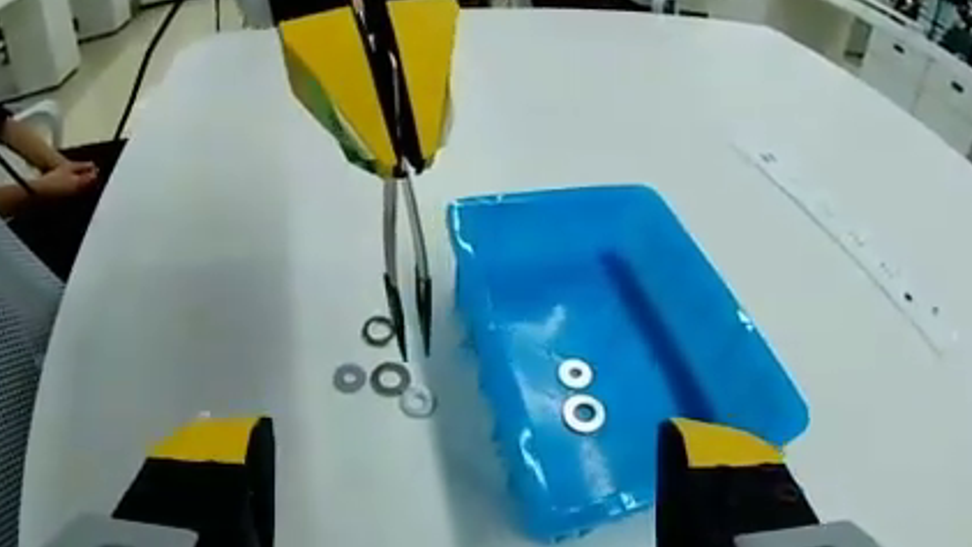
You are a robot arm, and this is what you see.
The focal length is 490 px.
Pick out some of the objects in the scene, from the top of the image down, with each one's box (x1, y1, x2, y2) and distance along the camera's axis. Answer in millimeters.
- blue plastic tray: [448, 187, 808, 540], 283 mm
- metal washer: [360, 314, 397, 349], 246 mm
- metal washer: [556, 358, 593, 390], 228 mm
- metal washer: [332, 362, 367, 395], 222 mm
- metal washer: [399, 385, 436, 418], 215 mm

